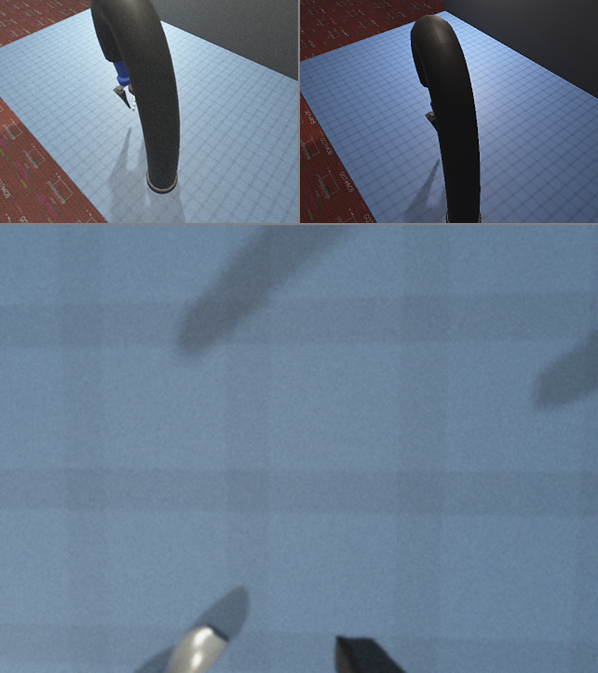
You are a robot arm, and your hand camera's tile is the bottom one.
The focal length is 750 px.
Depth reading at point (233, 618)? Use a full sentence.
Relative to the camera, point (233, 618) sits at a depth of 15.9cm.
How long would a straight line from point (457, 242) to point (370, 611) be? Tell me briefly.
Point (457, 242) and point (370, 611) sit about 7.5cm from each other.
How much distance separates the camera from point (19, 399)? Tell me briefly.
The depth of point (19, 399) is 15.2cm.
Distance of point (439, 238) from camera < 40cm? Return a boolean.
True
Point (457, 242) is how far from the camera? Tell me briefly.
In camera coordinates, point (457, 242) has a depth of 15.2cm.
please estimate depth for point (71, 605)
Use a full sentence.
Seen from the camera, point (71, 605) lies at a depth of 15.7cm.
